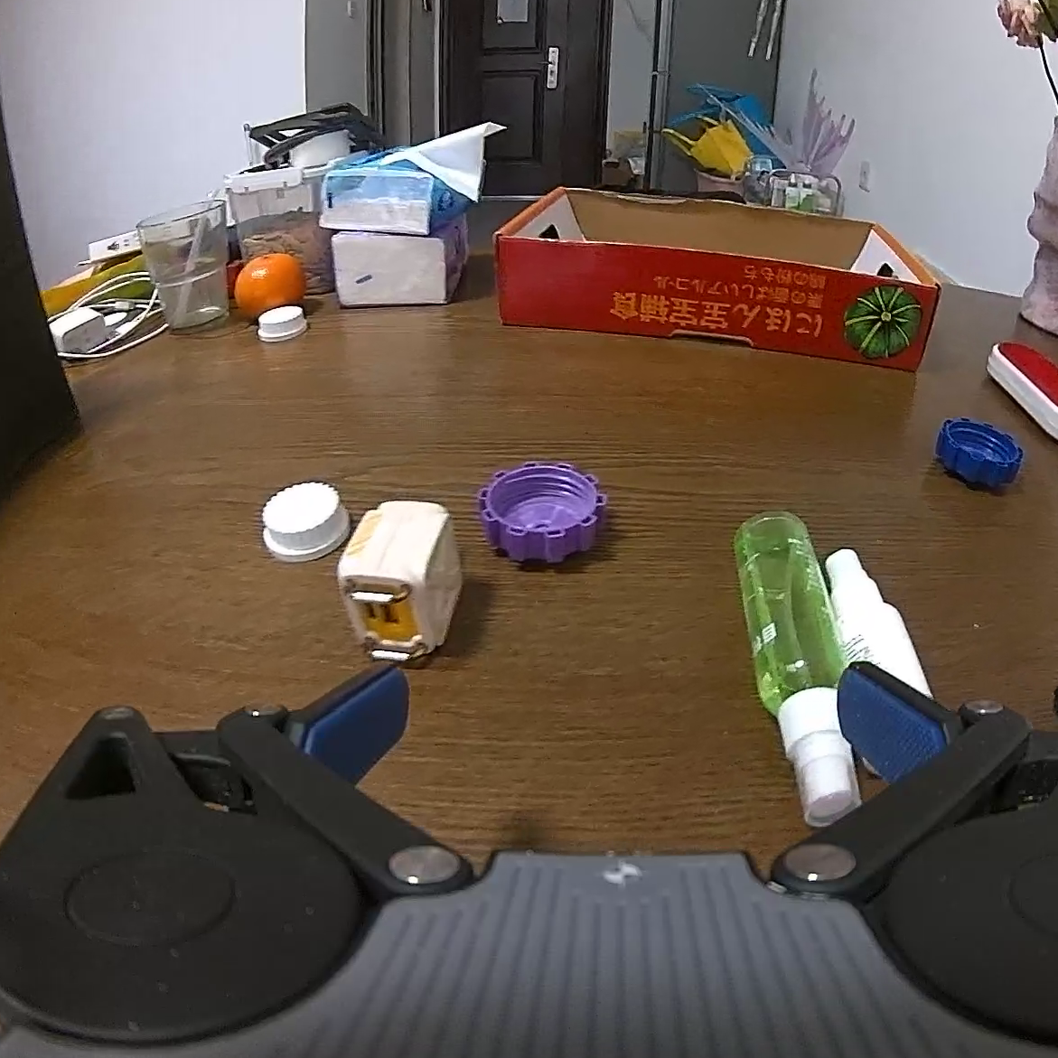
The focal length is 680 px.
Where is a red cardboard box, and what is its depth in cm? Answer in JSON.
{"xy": [585, 260], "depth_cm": 46.5}
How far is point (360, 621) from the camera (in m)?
0.23
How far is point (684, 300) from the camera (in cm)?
47.4
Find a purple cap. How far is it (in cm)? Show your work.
Position in the image: (565, 509)
Endpoints: (478, 510), (602, 514)
Size in the image = sqrt((602 - 478)**2 + (514 - 510)**2) = 124 px
Actual size ~ 5.2 cm
Depth = focal length * actual size / size in the image = 680 * 5.2 / 124 = 28.5 cm
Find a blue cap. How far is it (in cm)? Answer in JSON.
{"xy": [977, 452], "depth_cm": 36.5}
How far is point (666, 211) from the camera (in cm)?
64.8
